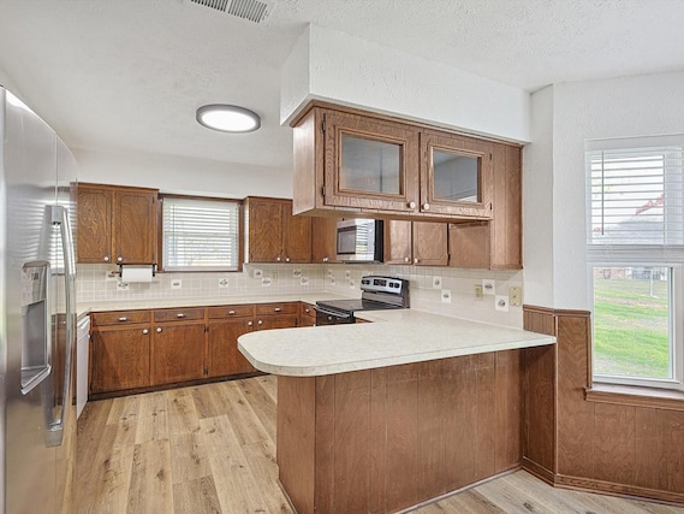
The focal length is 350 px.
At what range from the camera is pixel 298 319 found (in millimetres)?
4268

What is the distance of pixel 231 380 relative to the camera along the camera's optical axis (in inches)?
155

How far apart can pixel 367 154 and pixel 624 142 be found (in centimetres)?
161

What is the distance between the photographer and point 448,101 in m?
2.06

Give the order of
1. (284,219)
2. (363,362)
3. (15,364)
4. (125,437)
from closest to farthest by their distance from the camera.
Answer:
(15,364) < (363,362) < (125,437) < (284,219)

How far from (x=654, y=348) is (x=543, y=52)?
1851mm

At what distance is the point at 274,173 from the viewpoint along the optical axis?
14.9 feet

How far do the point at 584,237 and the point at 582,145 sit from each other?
0.57m

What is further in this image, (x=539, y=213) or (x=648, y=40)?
(x=539, y=213)

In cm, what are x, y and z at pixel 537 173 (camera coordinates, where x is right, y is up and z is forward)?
(127, 54, 232)

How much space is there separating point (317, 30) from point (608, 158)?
191cm

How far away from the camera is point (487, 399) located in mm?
2227

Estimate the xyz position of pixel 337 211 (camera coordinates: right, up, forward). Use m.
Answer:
(-0.03, 0.24, 1.84)

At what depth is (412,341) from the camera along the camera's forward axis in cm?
201

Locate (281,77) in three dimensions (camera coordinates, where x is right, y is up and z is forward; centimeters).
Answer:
(-36, 107, 209)

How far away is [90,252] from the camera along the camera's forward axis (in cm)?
349

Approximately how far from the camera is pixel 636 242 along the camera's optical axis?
7.05 ft

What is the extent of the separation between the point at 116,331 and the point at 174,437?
135 centimetres

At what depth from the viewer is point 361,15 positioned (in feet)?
5.24

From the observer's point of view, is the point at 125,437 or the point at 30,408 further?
the point at 125,437

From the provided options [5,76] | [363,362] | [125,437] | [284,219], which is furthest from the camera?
[284,219]

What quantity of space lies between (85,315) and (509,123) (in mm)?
3757

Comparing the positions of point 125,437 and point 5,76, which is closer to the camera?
point 5,76
